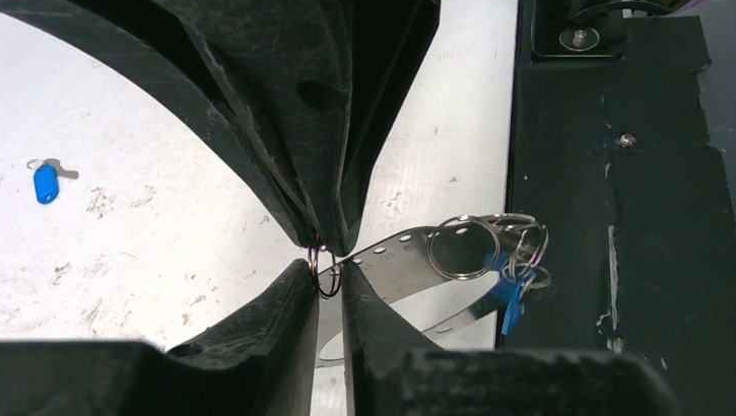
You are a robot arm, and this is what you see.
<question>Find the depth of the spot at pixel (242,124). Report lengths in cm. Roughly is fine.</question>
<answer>approx. 9 cm</answer>
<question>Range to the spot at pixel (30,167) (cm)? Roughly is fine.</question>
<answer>approx. 43 cm</answer>
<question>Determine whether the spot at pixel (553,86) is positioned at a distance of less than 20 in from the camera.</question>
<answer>yes</answer>
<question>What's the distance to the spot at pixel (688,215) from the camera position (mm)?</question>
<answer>approx. 295 mm</answer>
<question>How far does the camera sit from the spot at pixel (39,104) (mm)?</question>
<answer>approx. 479 mm</answer>
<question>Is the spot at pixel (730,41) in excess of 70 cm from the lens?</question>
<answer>no</answer>
